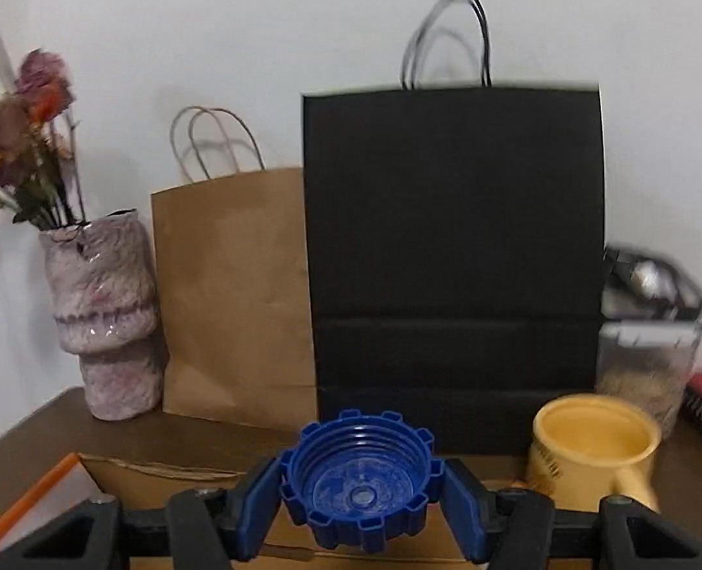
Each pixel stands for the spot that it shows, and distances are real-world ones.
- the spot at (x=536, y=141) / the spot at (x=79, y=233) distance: 45 cm
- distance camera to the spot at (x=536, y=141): 35 cm
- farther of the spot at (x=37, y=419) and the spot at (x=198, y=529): The spot at (x=37, y=419)
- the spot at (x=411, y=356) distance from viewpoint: 41 cm
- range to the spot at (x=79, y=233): 46 cm
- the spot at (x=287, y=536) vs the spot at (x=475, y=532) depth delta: 21 cm
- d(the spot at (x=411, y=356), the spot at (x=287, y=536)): 19 cm
